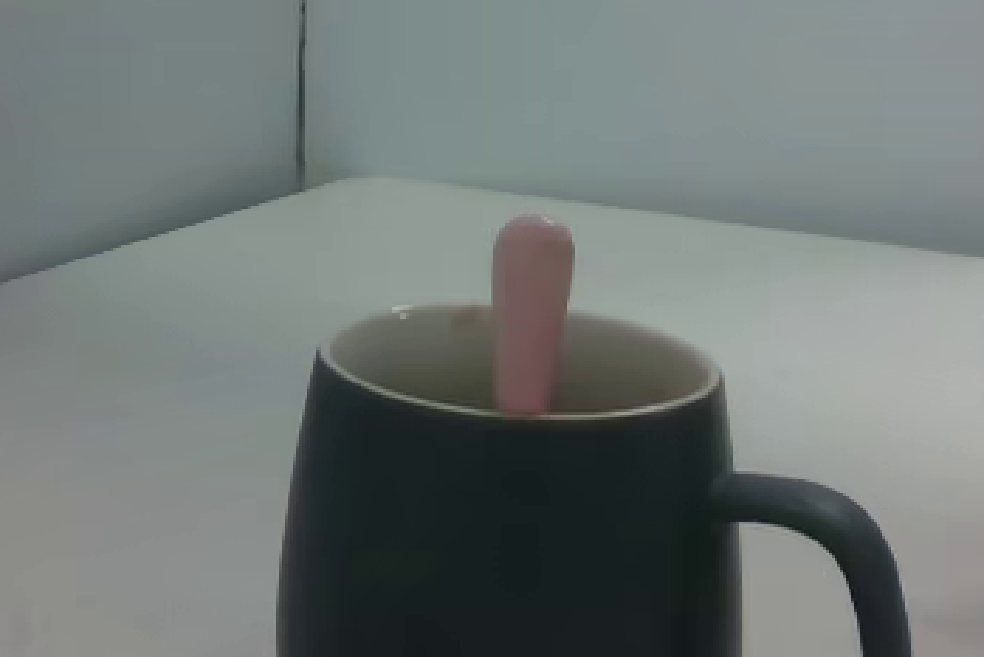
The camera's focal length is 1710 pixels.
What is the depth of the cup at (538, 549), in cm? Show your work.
Real size ≈ 11.0 cm
Edge pixels: (286, 549), (886, 549)
Size in pixels = 886 - 286 = 600 px
Distance from the camera = focal length × real size / size in pixels = 1710 × 11.0 / 600 = 31.4 cm
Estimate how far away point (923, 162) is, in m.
0.861
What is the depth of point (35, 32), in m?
0.756
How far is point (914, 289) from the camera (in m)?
0.764
